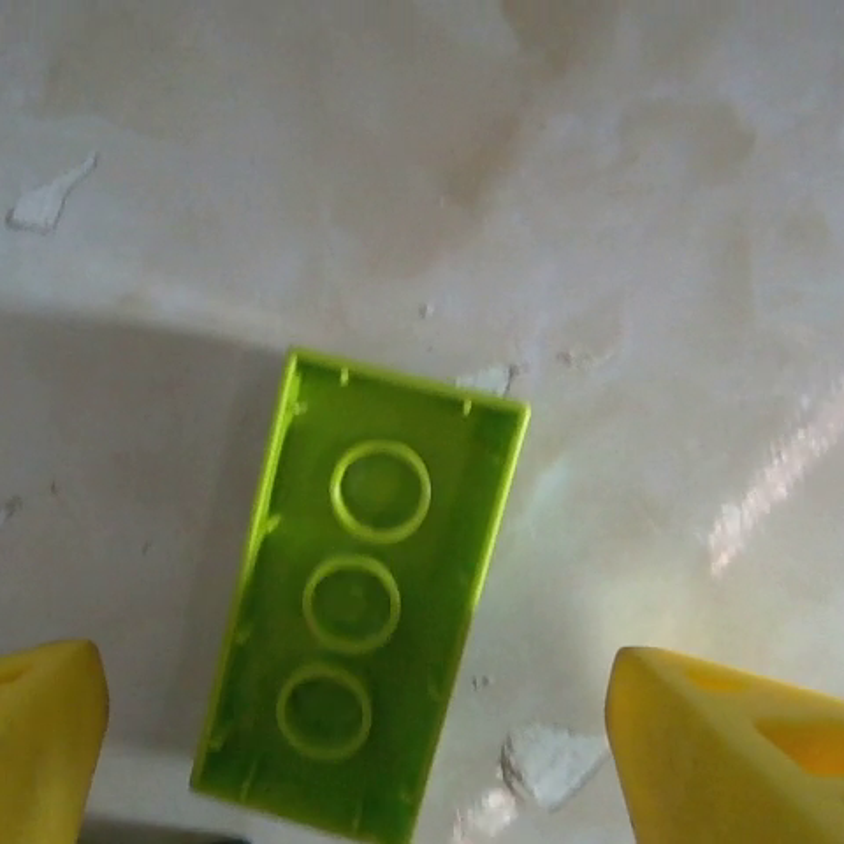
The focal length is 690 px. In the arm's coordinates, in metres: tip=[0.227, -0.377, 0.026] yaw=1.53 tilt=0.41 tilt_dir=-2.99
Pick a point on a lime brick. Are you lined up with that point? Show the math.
Lime brick: pixel (363, 607)
Where the gripper would land: (356, 680)
Offset right in the picture ≈ 0.001 m
Offset up in the picture ≈ 0.010 m
Picture right, in the arm's axes = (cos(yaw), sin(yaw)) = (cos(1.53), sin(1.53)) = (0.041, 0.999)
Picture up, in the arm's axes = (-sin(yaw), cos(yaw)) = (-0.999, 0.041)
Move = offset right · picture right + offset up · picture up = 0.001 · (0.041, 0.999) + 0.010 · (-0.999, 0.041) = (-0.010, 0.001) m
New position = tip + move = (0.227, -0.377) + (-0.010, 0.001) = (0.217, -0.376) m
Distance to move = √((-0.010)² + 0.001²) = 0.010 m
Lined up (within 0.02 m)? 0.010 < 0.02, so yes
